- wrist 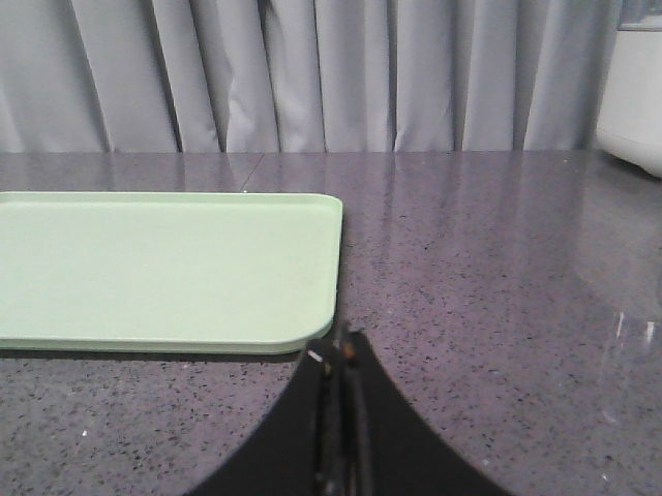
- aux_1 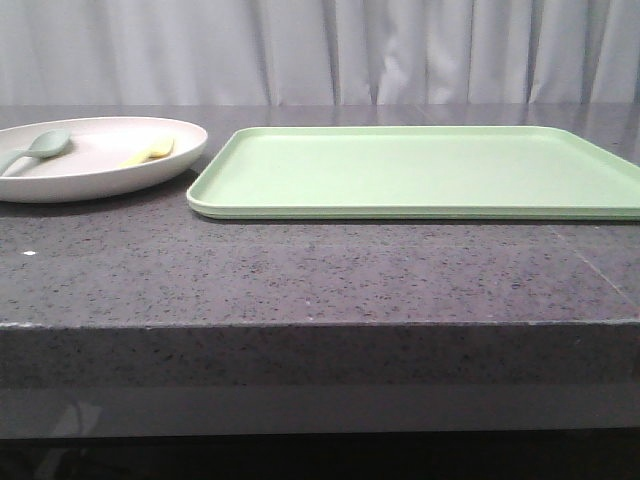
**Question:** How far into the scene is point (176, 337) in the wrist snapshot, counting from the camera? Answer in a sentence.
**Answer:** The photo places point (176, 337) in the wrist snapshot at a depth of 30.0 cm.

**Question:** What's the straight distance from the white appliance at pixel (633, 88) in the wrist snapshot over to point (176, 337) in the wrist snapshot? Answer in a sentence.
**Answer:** As the crow flies, the white appliance at pixel (633, 88) in the wrist snapshot to point (176, 337) in the wrist snapshot is 57.0 cm.

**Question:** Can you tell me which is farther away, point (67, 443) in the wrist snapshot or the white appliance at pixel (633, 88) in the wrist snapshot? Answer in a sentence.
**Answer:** Given point (67, 443) in the wrist snapshot and the white appliance at pixel (633, 88) in the wrist snapshot, the farther one from the lens is the white appliance at pixel (633, 88) in the wrist snapshot.

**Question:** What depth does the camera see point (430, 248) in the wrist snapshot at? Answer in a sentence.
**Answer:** From where the picture was taken, point (430, 248) in the wrist snapshot is about 42.2 cm away.

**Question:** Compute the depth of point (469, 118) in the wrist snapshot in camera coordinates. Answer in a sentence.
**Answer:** The z-distance from the camera to point (469, 118) in the wrist snapshot is 72.2 cm.

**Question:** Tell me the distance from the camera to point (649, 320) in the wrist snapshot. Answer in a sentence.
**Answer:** Relative to the camera, point (649, 320) in the wrist snapshot sits at a depth of 31.5 cm.

